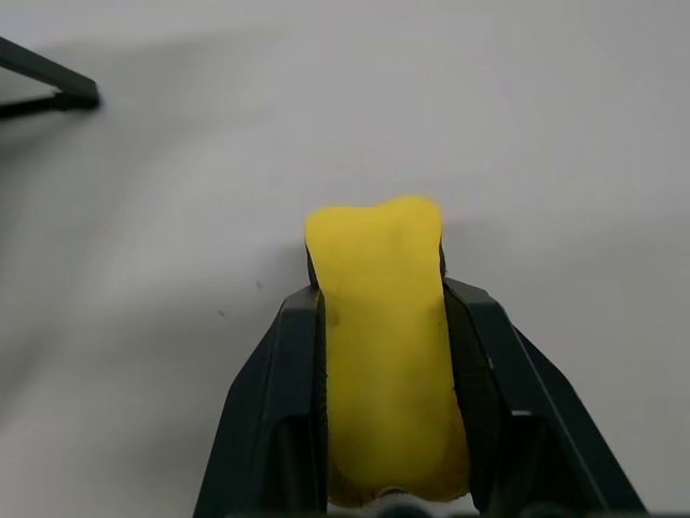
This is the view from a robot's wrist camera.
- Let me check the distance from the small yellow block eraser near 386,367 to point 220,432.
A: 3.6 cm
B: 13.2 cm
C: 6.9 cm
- A
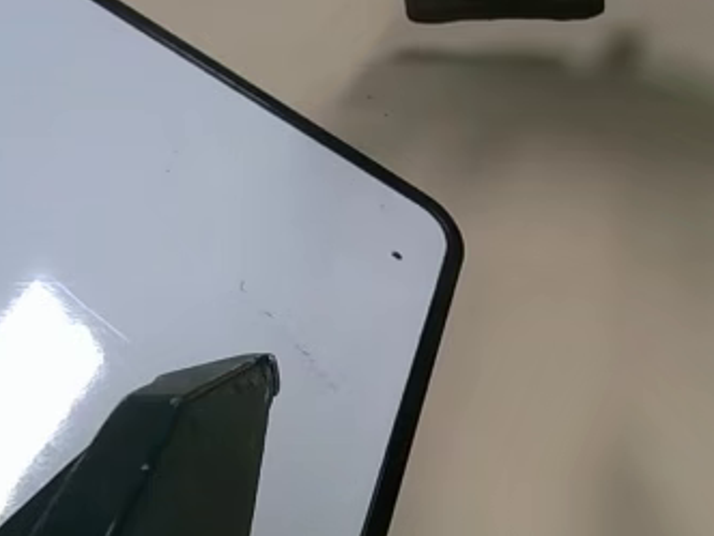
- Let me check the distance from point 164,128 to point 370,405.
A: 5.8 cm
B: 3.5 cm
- A
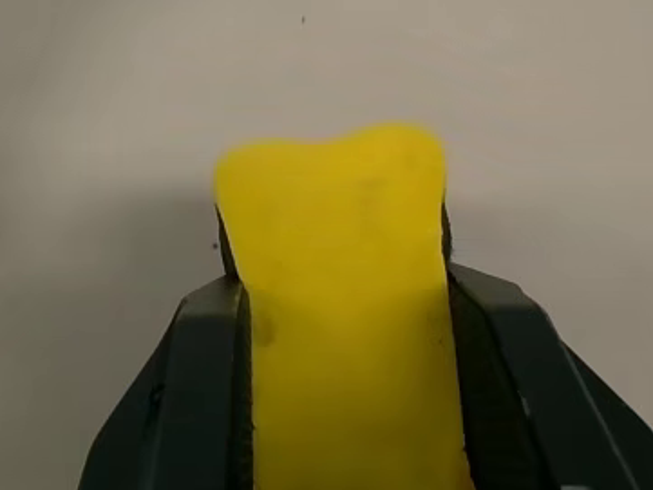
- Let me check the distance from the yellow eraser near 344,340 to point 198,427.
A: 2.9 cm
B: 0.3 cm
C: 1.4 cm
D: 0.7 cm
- A
